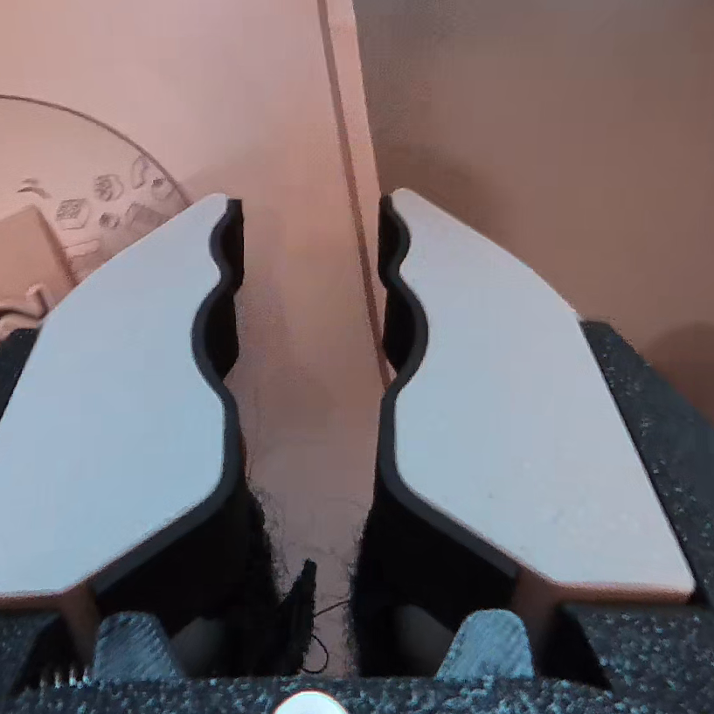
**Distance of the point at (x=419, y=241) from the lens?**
~11.0cm

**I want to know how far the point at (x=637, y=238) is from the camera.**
~22.2cm

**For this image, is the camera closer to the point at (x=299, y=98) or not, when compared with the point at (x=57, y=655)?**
no

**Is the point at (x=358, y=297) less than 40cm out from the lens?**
yes

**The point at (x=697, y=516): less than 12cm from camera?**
yes

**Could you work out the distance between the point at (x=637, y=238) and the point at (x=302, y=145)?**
~11.6cm

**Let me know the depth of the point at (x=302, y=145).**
~16.5cm

